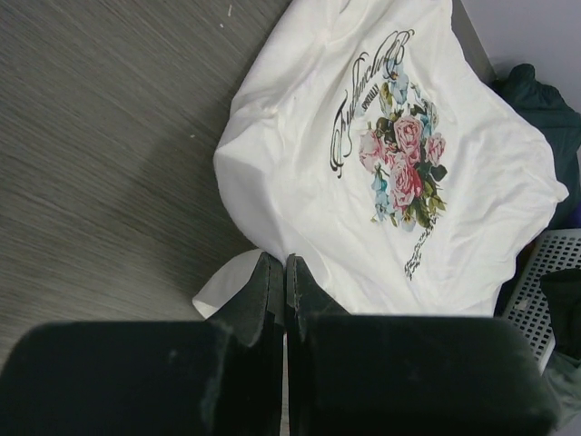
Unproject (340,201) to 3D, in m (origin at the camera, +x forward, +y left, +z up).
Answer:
(0.394, -0.055, 0.021)

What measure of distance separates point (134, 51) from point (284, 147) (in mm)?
141

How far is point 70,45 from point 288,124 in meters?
0.176

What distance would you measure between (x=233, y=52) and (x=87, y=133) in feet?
0.471

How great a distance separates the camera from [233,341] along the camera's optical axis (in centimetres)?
4.2

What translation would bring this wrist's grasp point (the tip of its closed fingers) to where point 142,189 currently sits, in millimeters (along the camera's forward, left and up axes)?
(116, 107, 41)

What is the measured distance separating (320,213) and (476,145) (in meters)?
0.373

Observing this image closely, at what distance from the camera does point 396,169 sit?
46.5 centimetres

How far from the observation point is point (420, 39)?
18.23 inches

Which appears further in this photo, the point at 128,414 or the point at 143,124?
the point at 143,124

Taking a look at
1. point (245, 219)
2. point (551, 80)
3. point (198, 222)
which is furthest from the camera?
point (551, 80)

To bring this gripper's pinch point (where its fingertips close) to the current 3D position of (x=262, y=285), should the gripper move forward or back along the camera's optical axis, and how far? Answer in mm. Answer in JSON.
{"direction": "back", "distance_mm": 43}

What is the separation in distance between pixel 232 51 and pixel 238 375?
12.39 inches

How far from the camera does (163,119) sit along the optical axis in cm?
27.4

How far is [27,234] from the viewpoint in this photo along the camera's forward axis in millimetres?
220

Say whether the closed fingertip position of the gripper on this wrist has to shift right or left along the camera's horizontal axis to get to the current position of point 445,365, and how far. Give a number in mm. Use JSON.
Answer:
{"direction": "right", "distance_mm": 17}

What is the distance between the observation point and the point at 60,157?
230 millimetres

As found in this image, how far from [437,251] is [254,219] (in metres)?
0.417

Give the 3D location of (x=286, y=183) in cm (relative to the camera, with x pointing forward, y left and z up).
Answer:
(33.2, 0.5, 3.3)

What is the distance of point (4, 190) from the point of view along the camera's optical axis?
21.2 centimetres

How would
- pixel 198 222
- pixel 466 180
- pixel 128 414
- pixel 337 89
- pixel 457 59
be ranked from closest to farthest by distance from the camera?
pixel 128 414
pixel 198 222
pixel 337 89
pixel 457 59
pixel 466 180

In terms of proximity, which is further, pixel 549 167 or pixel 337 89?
pixel 549 167

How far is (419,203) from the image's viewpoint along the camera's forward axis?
20.07 inches

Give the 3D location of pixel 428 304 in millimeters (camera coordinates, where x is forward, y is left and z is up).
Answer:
(533, -207, -127)

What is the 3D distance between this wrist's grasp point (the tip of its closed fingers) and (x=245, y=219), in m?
0.069

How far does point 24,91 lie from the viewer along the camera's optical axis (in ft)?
0.713

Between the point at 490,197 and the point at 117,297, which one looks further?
the point at 490,197
